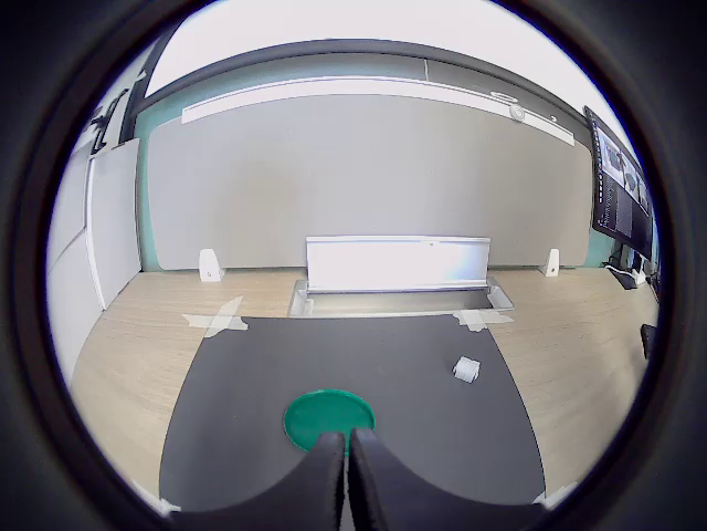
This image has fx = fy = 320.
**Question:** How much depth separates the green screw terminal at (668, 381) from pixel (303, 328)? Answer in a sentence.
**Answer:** This photo doesn't show any green screw terminal.

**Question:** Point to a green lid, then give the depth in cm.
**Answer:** (328, 418), 27.0 cm

